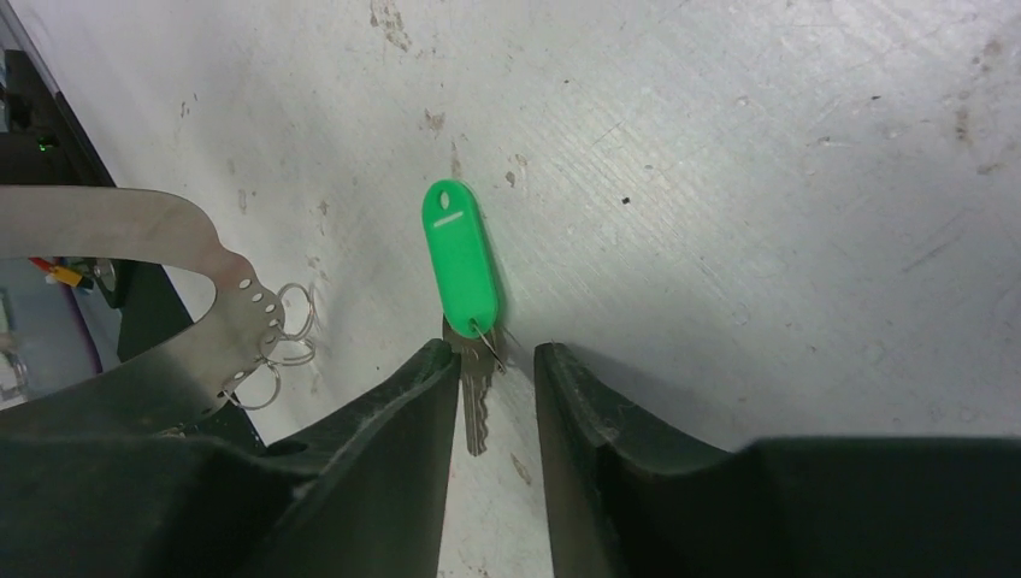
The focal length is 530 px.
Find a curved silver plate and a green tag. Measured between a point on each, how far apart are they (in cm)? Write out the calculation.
Curved silver plate: at (80, 222), depth ≈ 12.6 cm
Green tag: at (452, 219), depth ≈ 15.6 cm
Offset across the image ≈ 8.8 cm
Depth offset = 15.6 - 12.6 = 3.0 cm
Distance = √(offset across the image² + depth offset²) = √(8.8² + 3.0²) = 9.3 cm
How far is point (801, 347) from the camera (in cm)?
11.1
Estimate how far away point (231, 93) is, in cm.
22.4
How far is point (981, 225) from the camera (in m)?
0.09
